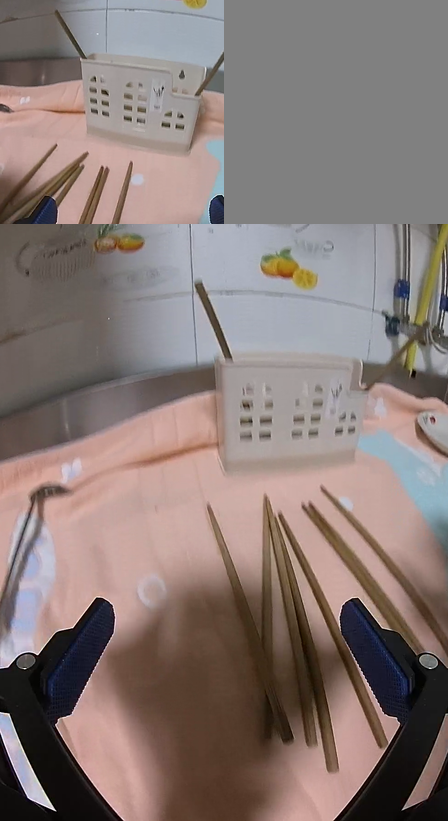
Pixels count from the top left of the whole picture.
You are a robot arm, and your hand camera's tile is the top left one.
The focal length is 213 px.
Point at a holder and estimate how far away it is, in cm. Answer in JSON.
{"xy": [139, 103], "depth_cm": 31.7}
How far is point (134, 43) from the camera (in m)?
0.41
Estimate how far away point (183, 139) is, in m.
0.34
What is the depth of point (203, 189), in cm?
28.9
